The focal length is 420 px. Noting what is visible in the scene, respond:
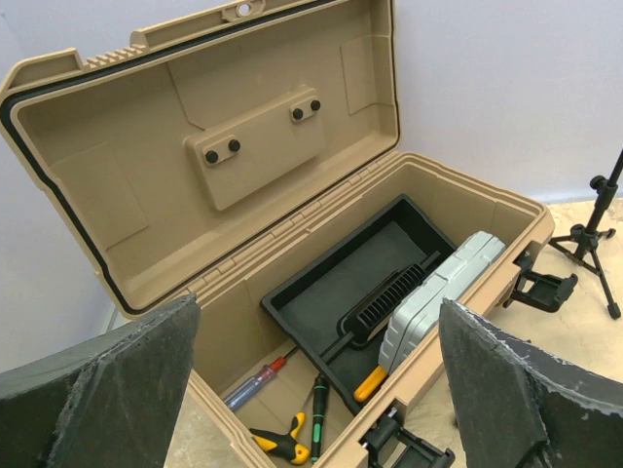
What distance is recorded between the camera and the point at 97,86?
0.359 metres

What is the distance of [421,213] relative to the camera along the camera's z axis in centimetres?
61.2

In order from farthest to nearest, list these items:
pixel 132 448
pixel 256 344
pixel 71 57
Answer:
1. pixel 256 344
2. pixel 71 57
3. pixel 132 448

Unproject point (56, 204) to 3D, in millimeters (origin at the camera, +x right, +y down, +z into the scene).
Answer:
(-201, -23, 346)

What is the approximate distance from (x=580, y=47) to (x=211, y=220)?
593mm

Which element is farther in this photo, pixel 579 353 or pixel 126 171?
pixel 579 353

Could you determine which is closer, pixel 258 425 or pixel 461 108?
pixel 258 425

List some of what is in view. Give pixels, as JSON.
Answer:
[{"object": "grey case", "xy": [440, 292]}]

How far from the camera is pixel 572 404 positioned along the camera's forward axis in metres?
0.062

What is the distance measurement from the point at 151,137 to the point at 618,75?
69.9cm

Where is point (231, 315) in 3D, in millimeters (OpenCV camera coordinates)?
(-92, 94, 489)

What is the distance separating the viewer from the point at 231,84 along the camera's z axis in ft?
1.463

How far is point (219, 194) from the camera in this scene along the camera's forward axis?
1.525 feet

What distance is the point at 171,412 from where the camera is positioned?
125mm

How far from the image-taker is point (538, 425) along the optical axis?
72 millimetres

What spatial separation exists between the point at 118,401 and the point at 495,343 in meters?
0.087

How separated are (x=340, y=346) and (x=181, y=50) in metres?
0.364

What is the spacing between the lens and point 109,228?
1.346ft
